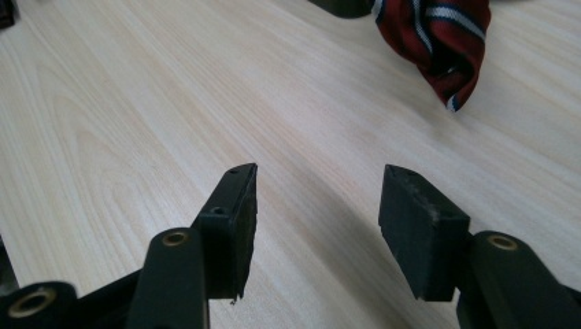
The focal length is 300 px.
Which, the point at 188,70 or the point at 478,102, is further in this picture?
the point at 188,70

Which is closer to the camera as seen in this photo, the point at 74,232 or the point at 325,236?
the point at 325,236

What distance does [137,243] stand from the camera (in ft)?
0.496

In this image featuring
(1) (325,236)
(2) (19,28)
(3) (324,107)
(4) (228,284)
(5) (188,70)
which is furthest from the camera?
(2) (19,28)

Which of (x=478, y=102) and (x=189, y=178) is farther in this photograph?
(x=189, y=178)

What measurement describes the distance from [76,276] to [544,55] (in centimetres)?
25.4

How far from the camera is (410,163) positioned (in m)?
0.135

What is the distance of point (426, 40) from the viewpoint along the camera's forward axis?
127 mm

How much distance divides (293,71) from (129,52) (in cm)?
12.0

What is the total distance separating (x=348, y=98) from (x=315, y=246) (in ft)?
0.249

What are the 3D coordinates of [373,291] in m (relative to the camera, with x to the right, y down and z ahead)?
(0.034, 0.051, 0.120)

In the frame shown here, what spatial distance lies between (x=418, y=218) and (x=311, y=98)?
99 millimetres

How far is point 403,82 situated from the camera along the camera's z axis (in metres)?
0.149

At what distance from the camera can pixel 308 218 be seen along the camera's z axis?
0.448 feet

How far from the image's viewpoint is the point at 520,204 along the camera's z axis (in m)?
0.119

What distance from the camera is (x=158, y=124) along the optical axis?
0.175m

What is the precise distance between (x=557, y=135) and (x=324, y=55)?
0.371ft

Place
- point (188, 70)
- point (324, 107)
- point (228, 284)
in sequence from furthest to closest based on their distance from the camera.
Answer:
point (188, 70), point (324, 107), point (228, 284)

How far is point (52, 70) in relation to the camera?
0.707ft

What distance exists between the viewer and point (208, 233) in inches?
2.77

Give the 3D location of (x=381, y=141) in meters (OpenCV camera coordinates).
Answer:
(0.044, -0.011, 0.141)

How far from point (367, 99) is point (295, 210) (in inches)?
2.63

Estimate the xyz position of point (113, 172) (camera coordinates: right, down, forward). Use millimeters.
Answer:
(-101, 4, 170)
